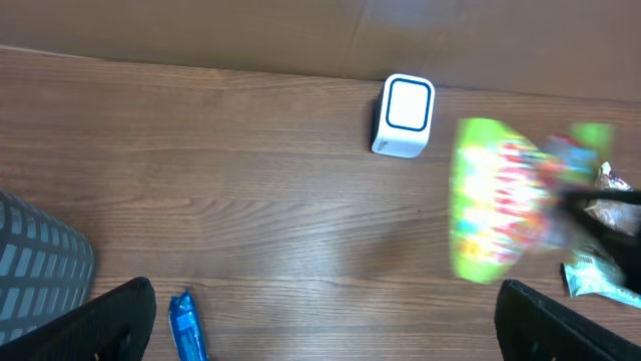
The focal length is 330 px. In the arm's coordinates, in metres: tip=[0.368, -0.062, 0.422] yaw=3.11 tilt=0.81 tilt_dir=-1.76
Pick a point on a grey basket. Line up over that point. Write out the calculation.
Grey basket: pixel (47, 255)
Going straight down, the gripper lands at: (273, 297)
Offset right in the picture ≈ -0.239 m
Offset up in the picture ≈ 0.037 m
Picture right, in the arm's axes = (cos(yaw), sin(yaw)) = (cos(3.11), sin(3.11)) = (-1.000, 0.032)
Picture up, in the arm's axes = (-sin(yaw), cos(yaw)) = (-0.032, -1.000)
Move = offset right × picture right + offset up × picture up = -0.239 × (-1.000, 0.032) + 0.037 × (-0.032, -1.000) = (0.238, -0.045) m
Target = tip + move = (0.368, -0.062) + (0.238, -0.045) = (0.606, -0.107) m
Distance to move = √(0.238² + (-0.045)²) = 0.242 m
Lined up already (within 0.02 m)? 0.242 ≥ 0.02, so no
